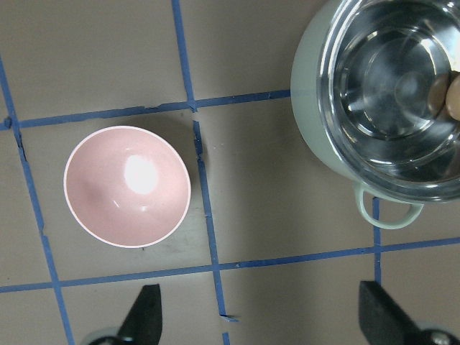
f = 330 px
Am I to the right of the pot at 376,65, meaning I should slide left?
no
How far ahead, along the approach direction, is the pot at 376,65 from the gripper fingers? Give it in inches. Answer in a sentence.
Looking down the gripper's axis, the fingertips are behind the pot at 376,65 by 10.0 in.
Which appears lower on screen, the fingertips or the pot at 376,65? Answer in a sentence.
In the image, the fingertips appear lower than the pot at 376,65.
